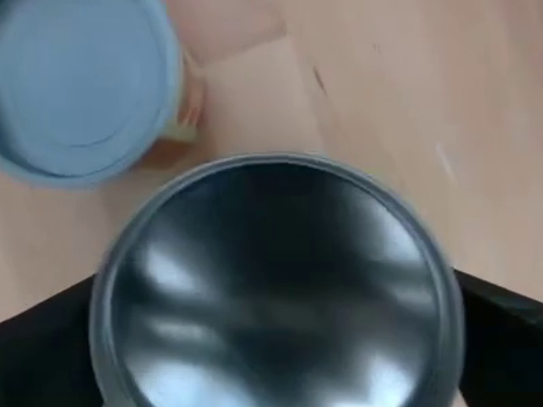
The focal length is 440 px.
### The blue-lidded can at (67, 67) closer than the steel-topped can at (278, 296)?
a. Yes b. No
b

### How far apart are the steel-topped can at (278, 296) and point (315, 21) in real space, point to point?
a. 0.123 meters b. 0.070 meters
a

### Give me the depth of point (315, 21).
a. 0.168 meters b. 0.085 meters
a

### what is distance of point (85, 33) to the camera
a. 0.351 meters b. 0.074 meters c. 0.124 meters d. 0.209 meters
c

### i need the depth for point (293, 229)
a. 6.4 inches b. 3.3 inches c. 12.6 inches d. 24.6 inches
b

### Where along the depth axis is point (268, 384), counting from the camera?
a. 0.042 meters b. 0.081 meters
b

